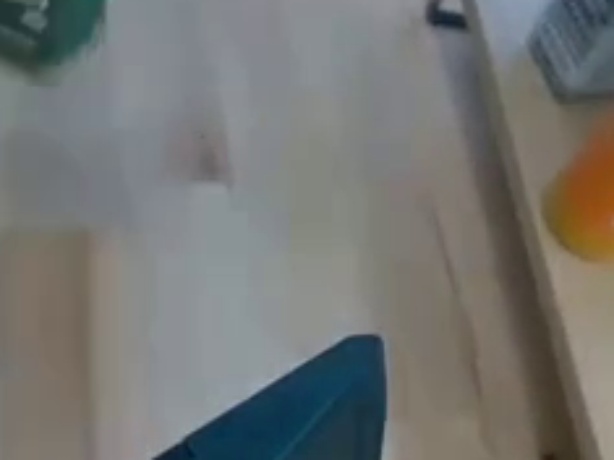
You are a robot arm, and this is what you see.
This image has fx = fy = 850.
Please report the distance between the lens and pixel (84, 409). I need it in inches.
12.4 inches
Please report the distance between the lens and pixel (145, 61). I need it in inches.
15.6 inches
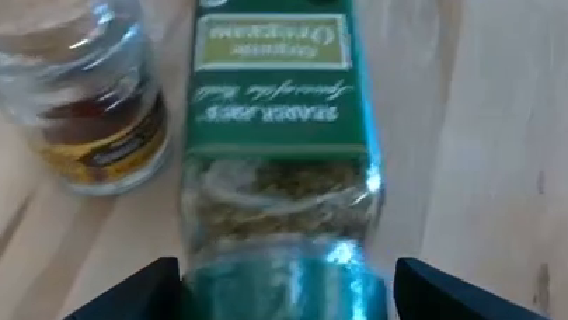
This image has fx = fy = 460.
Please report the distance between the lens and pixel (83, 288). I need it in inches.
4.6 inches
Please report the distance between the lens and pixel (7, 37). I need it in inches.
3.5 inches
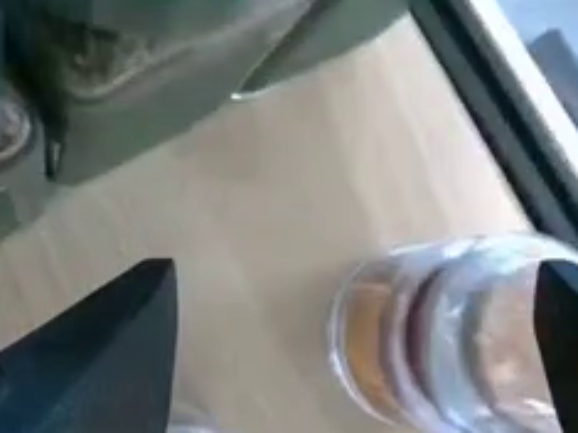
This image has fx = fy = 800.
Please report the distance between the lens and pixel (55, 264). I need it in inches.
6.7 inches
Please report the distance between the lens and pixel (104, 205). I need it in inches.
6.9 inches
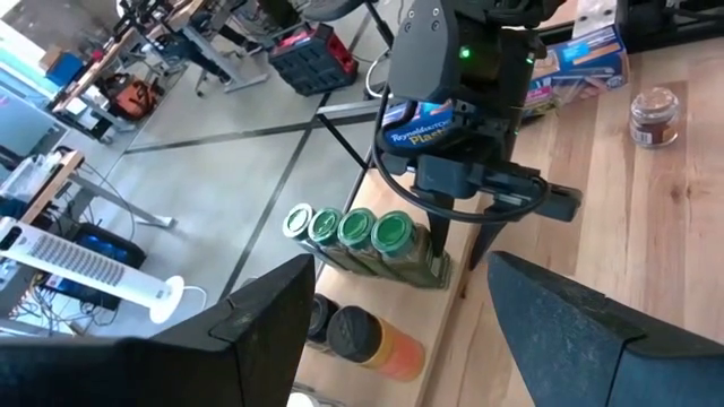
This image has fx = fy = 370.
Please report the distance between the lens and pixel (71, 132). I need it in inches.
203.1 inches
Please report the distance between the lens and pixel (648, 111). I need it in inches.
14.8 inches
